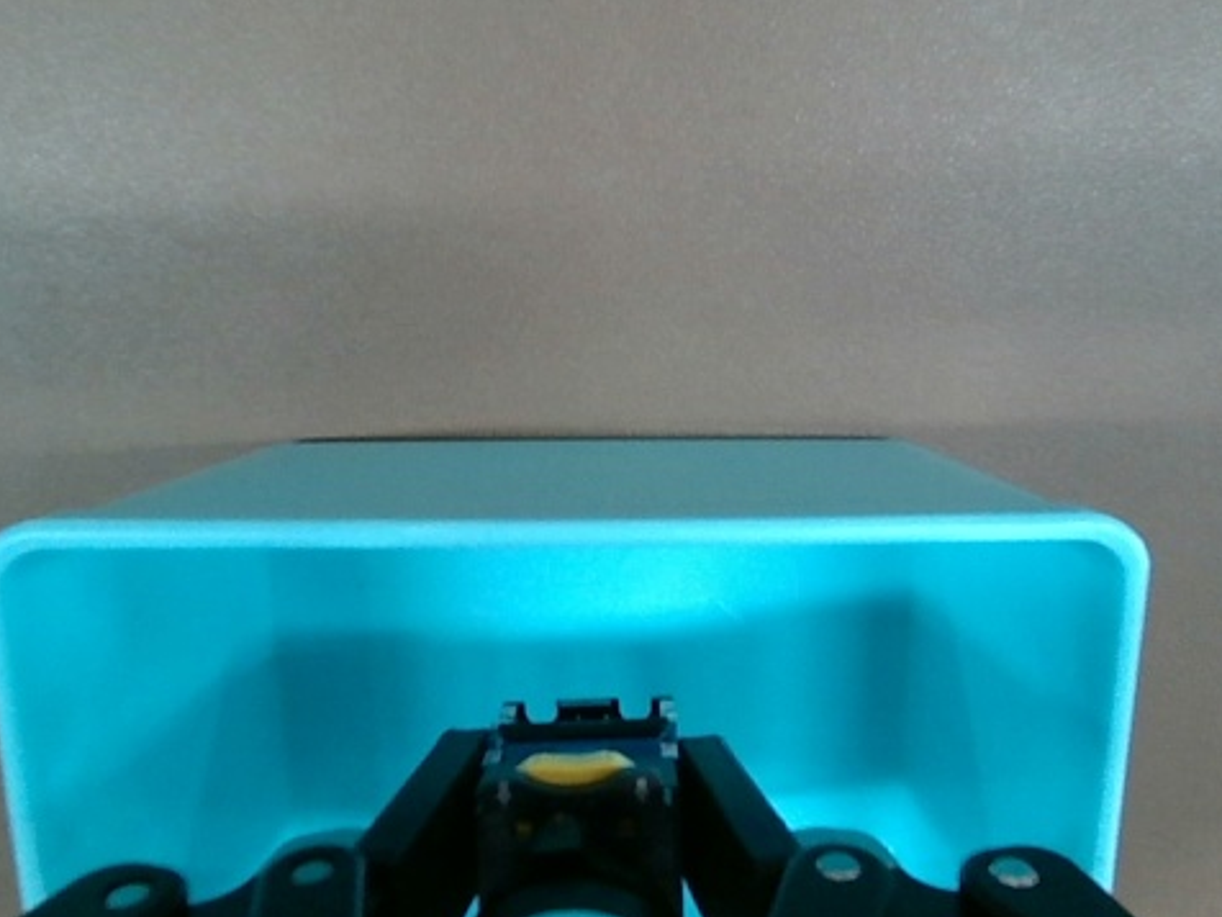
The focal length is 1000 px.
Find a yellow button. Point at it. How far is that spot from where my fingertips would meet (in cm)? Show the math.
Where the fingertips would meet: pixel (587, 783), depth ~ 16.4 cm
Yellow button: pixel (571, 769), depth ~ 13.1 cm
Forward = object depth - fingertip depth = 13.1 - 16.4 = -3.3 cm
Right of the fingertips ~ 0.0 cm
Down from the fingertips ~ -1.5 cm
Straight-line distance = sqrt(forward**2 + right**2 + down**2) = sqrt((-3.3)**2 + 0.0**2 + (-1.5)**2) = 3.6 cm
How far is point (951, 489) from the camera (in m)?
0.146
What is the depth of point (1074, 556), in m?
0.135
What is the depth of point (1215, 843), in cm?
21.3
